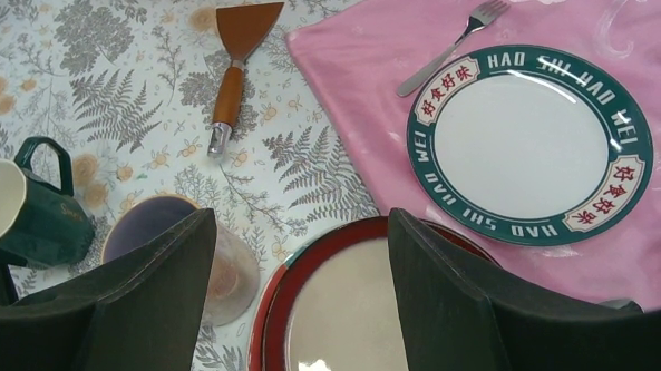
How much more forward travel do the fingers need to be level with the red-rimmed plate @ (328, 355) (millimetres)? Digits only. 23
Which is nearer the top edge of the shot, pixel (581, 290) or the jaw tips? The jaw tips
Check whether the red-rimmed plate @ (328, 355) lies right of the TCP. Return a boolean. True
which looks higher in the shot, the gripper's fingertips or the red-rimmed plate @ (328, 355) The gripper's fingertips
